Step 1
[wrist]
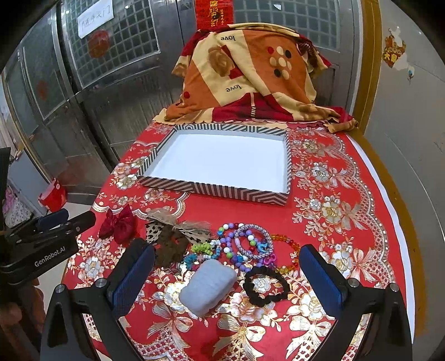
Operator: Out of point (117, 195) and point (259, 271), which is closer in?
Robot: point (259, 271)
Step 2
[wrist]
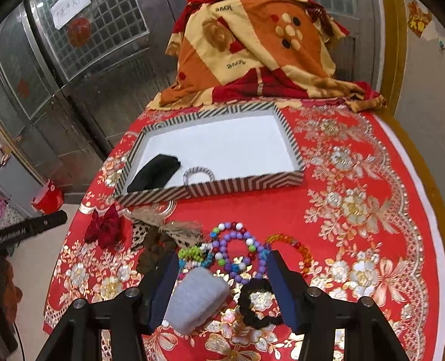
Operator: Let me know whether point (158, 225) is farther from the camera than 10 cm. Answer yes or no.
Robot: yes
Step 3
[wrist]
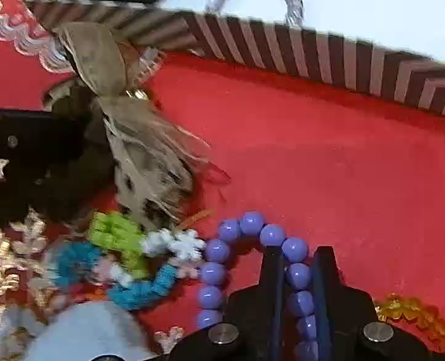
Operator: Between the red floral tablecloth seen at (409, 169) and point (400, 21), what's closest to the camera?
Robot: the red floral tablecloth seen at (409, 169)
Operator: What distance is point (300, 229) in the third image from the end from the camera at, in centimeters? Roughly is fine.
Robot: 28 cm
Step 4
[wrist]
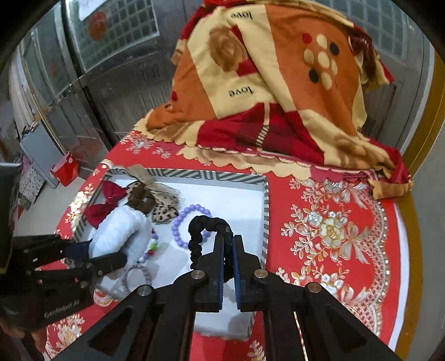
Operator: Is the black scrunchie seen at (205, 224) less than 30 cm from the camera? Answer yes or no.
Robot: yes
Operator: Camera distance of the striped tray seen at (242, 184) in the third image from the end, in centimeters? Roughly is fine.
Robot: 28 cm
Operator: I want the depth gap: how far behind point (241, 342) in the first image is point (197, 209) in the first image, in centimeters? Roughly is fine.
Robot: 15 cm
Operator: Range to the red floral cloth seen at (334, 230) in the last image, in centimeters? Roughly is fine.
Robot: 23 cm
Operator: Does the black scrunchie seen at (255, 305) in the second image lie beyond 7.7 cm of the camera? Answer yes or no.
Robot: yes
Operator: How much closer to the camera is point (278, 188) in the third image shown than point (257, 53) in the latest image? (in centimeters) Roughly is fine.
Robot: 13 cm
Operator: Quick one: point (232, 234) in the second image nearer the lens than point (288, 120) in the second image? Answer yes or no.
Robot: yes
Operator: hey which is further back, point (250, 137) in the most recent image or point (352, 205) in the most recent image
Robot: point (250, 137) in the most recent image
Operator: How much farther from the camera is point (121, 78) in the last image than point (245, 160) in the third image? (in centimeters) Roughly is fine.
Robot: 42 cm
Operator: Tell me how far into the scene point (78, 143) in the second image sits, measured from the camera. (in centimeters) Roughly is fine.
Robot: 106 cm
